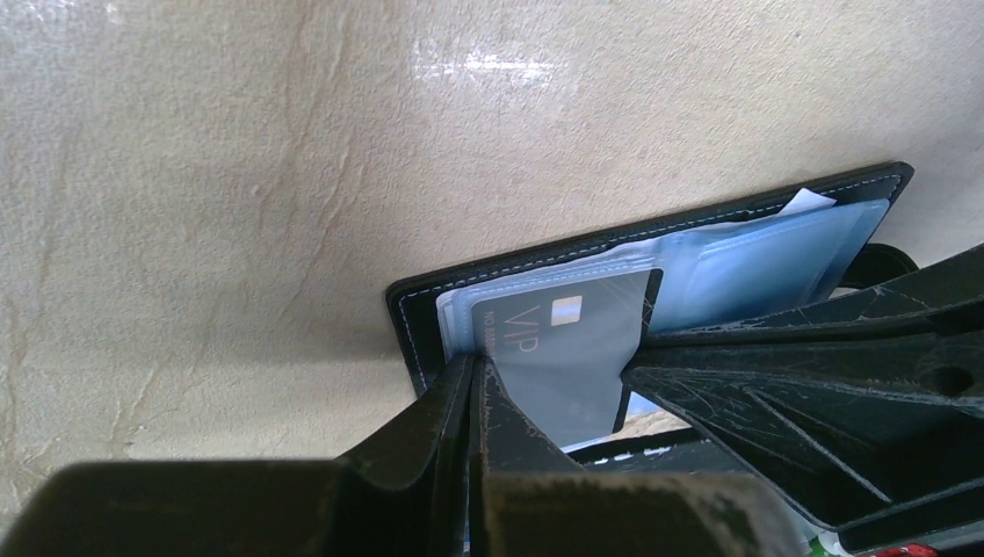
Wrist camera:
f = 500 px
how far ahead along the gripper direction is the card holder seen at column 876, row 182 0.039 meters
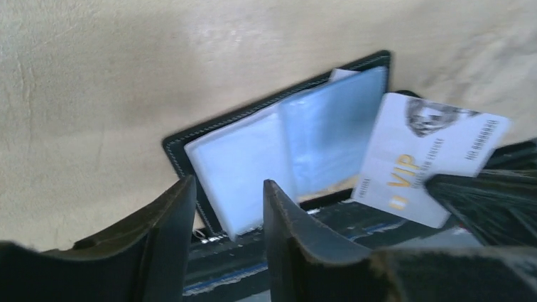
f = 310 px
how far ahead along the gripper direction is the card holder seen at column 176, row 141 0.035 meters
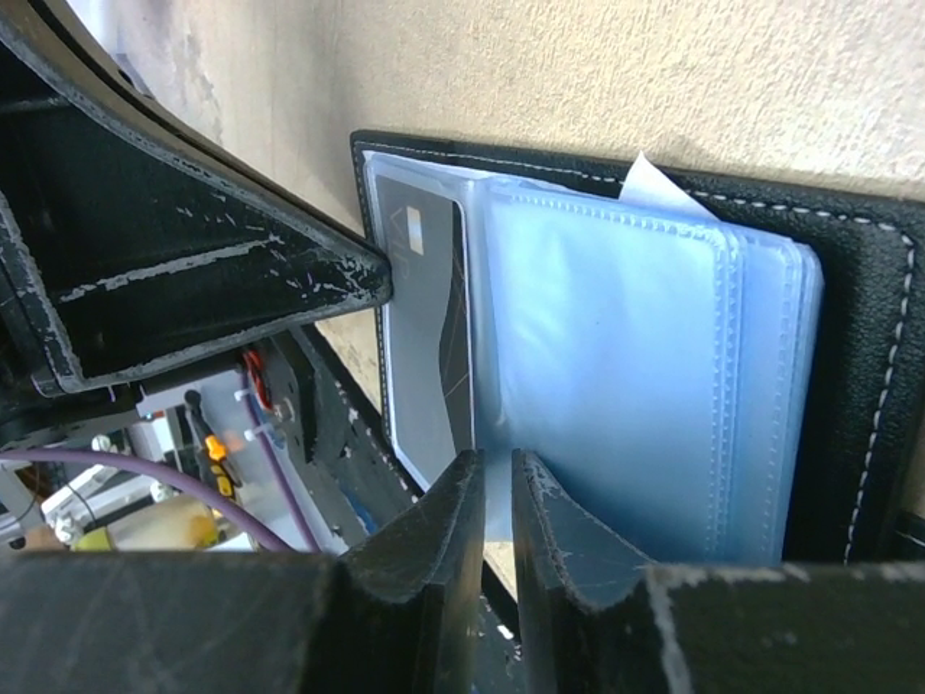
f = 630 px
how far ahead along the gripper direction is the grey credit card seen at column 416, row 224 0.047 meters
